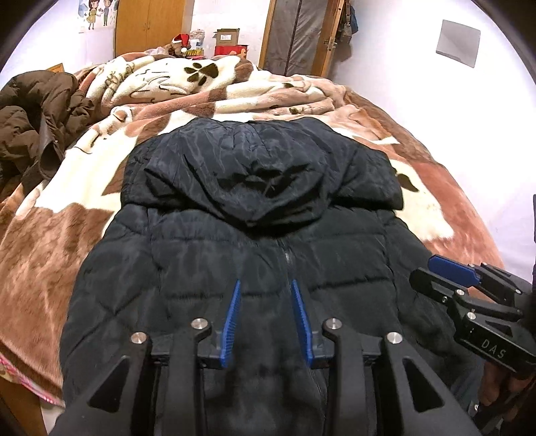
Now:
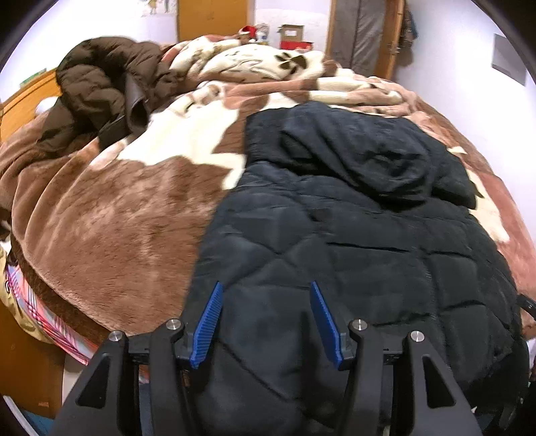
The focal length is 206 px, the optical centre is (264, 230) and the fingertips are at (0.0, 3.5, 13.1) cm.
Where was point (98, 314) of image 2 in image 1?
[29, 359]
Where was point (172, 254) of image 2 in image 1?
[60, 309]
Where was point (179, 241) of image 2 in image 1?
[64, 297]
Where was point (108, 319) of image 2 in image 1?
[35, 363]
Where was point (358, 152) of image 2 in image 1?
[223, 177]
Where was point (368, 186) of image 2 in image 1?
[233, 217]
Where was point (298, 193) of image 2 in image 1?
[151, 239]
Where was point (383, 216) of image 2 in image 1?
[250, 250]
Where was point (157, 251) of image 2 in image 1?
[52, 306]
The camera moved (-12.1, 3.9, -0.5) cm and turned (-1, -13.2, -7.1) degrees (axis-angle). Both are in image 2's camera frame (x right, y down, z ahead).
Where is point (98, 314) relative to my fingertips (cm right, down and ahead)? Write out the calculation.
Same point in image 1: (29, 359)
Lens distortion: too large to triangulate
Depth by eye ≈ 15.0 cm
Right of the camera ≈ -17.5 cm
Down from the camera ≈ 8.9 cm
From the fingertips = (right, down, depth) − fingertips = (-17.5, 8.9, 15.0) − (0.0, 3.5, 13.1) = (-17.5, 5.4, 1.9) cm
Is that point where the fingertips would close? no
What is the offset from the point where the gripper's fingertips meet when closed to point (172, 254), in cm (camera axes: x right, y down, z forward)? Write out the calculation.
Same point in image 1: (60, 309)
Lens distortion: too large to triangulate
Depth by eye ≈ 19.8 cm
Right of the camera ≈ -9.6 cm
Down from the camera ≈ 2.5 cm
From the fingertips = (right, down, depth) − fingertips = (-9.6, 2.5, 19.8) − (0.0, 3.5, 13.1) = (-9.6, -1.0, 6.7) cm
Is that point where the fingertips would close? no
